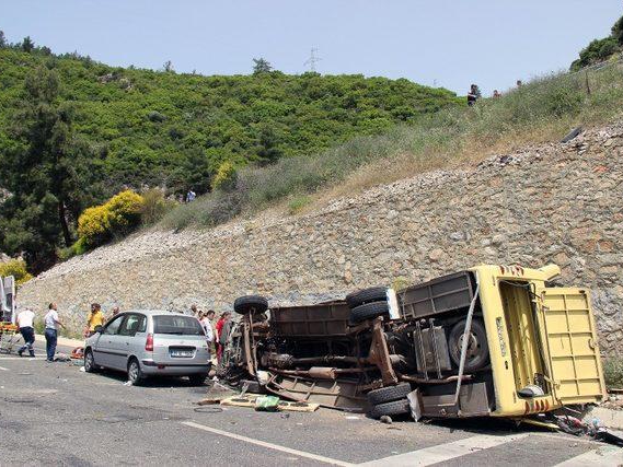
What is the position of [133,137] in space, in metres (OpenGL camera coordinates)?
(-16.71, 9.03, -57.04)

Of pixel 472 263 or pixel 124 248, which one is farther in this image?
pixel 124 248

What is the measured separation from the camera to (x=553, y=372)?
8936 mm

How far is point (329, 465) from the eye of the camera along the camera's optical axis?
6.62 meters

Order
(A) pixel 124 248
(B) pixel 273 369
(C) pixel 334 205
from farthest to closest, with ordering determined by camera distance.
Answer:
1. (A) pixel 124 248
2. (C) pixel 334 205
3. (B) pixel 273 369

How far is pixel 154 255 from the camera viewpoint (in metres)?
23.7

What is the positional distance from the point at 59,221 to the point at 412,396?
31.9 meters

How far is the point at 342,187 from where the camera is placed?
67.7 ft

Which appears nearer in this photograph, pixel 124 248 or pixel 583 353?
pixel 583 353

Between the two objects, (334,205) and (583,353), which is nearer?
(583,353)

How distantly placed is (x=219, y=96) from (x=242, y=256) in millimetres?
48016

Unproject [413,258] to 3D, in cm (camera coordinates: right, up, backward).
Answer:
(251, -62, -1492)

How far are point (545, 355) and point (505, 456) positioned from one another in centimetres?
215

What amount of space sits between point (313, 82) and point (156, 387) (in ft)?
182

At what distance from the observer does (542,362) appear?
8954mm

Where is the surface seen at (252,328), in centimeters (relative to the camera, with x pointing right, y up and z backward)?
(-120, -193, -1230)

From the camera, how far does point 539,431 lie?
28.7 ft

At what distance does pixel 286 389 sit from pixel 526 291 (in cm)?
473

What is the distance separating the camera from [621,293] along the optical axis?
11250mm

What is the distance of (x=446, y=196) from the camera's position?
14.9 meters

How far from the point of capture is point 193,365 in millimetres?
12863

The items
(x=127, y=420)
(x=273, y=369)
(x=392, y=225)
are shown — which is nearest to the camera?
(x=127, y=420)

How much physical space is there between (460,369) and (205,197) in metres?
21.3
